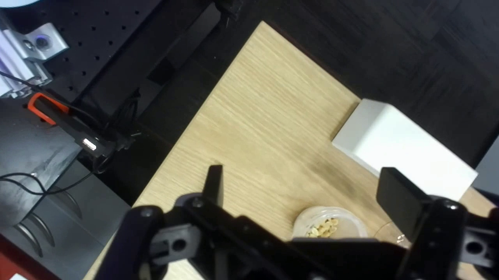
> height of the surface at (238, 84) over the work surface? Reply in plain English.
Its height is 0.0 inches.
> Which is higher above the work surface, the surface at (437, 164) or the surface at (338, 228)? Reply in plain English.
It's the surface at (437, 164).
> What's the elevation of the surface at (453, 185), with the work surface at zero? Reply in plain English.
Its height is 2.0 inches.
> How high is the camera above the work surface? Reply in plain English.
It's 14.9 inches up.
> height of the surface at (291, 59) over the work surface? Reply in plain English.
It's 0.0 inches up.
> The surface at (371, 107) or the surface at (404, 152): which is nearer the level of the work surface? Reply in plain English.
The surface at (371, 107) is lower.
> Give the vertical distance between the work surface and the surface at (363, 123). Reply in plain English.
It's 1.2 inches up.
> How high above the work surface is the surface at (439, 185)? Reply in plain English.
It's 2.1 inches up.
